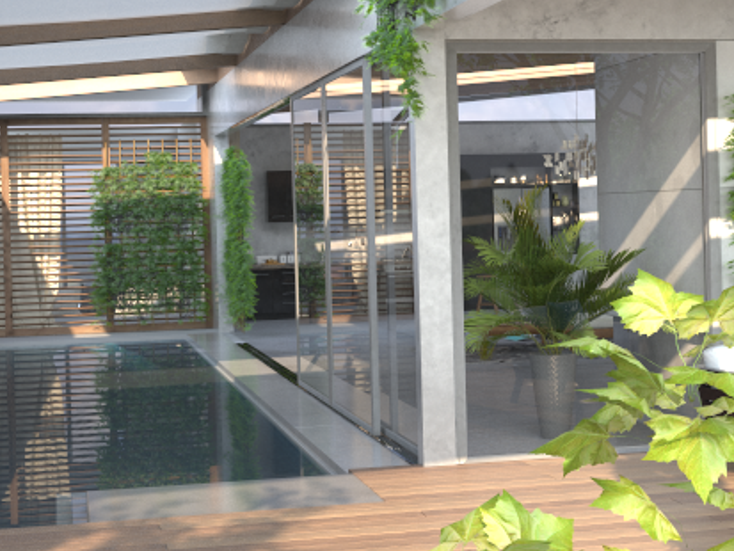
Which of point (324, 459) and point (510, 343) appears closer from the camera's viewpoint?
point (510, 343)

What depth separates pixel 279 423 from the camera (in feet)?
41.8

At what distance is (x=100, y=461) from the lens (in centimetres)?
1110

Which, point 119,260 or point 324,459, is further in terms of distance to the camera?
point 119,260

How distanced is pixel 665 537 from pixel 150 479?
328 inches

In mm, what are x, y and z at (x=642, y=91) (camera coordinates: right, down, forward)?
(1780, -1188, 10072)

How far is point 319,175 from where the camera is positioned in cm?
1344

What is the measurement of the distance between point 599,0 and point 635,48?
387 millimetres

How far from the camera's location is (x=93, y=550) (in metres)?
7.70

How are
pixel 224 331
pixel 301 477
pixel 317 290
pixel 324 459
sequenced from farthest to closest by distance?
pixel 224 331, pixel 317 290, pixel 324 459, pixel 301 477

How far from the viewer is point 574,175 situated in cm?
1000

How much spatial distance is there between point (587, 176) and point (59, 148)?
45.6 feet

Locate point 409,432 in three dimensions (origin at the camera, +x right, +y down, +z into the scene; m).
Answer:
(0.29, 1.05, 10.64)

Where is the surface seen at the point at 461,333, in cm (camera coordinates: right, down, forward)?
(59, 36, 985)

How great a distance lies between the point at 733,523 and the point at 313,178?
6.70 meters

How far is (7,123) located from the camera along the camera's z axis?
22463mm

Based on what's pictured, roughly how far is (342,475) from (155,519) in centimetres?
157

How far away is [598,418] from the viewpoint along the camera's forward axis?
7.93 feet

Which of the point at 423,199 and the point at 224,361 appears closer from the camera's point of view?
the point at 423,199

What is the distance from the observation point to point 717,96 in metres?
10.1

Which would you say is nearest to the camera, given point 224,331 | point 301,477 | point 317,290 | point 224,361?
point 301,477

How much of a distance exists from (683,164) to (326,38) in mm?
3745

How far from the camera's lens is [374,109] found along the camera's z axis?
37.5 feet
